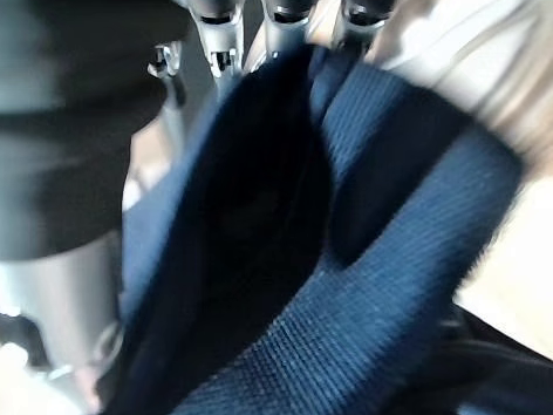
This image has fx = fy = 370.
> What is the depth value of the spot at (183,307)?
96mm.
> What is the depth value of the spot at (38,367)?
68mm.
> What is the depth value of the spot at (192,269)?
100mm.
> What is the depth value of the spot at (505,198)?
85mm.
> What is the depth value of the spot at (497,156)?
88mm.
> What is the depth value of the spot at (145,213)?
102mm.
